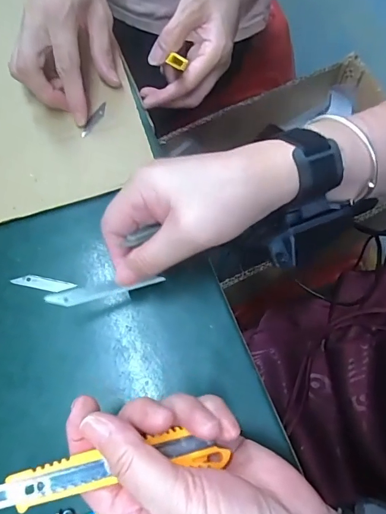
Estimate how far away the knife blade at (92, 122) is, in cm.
36.2
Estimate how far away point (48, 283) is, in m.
0.306
